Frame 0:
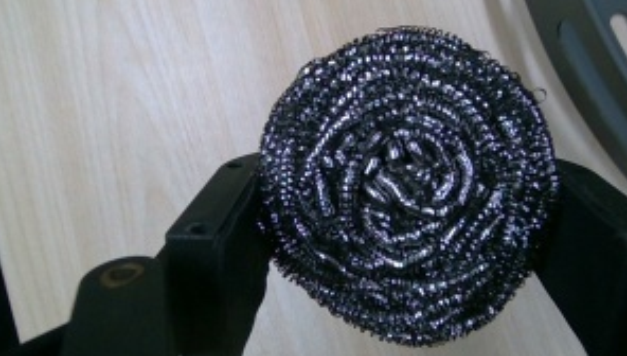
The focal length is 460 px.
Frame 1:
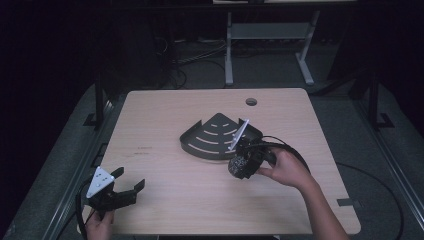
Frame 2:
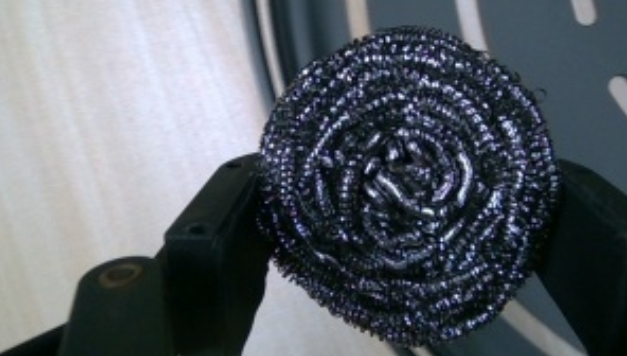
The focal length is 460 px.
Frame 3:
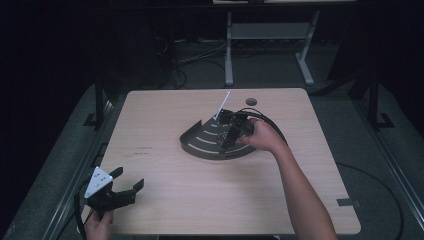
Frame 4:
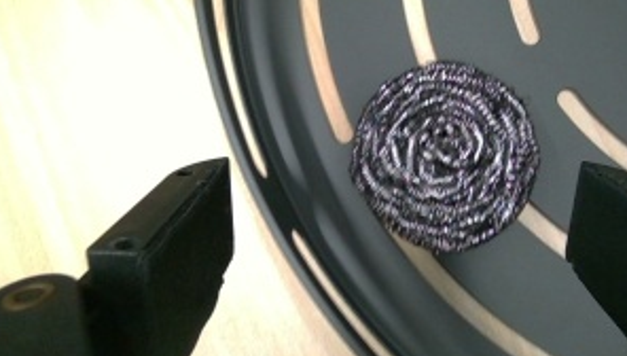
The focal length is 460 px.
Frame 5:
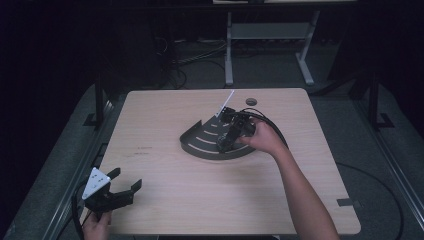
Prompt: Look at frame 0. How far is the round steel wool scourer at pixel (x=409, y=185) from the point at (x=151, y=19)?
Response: Around 16.1 cm

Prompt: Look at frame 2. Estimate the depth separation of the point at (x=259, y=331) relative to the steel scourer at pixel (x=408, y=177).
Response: Around 11.6 cm

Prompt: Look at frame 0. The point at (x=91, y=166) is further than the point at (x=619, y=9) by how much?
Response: Around 3.2 cm

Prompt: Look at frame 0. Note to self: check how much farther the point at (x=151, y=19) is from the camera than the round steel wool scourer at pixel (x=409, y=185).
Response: Around 12.3 cm

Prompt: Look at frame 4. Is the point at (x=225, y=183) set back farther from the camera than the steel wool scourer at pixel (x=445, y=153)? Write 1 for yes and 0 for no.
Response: 0

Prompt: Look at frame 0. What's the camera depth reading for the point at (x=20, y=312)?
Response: Around 19.9 cm

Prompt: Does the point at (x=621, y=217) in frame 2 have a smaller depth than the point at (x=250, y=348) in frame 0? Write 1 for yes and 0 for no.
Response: 1

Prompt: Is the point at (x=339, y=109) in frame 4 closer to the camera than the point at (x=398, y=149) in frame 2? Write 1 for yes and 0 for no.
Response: 0

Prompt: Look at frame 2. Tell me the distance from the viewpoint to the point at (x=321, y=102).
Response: Around 7.3 cm

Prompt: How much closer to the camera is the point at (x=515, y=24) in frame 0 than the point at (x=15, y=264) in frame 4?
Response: 2.7 cm

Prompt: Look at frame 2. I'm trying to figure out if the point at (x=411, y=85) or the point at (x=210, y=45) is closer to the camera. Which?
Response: The point at (x=411, y=85)

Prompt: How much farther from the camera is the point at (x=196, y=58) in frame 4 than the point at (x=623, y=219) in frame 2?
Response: 12.3 cm

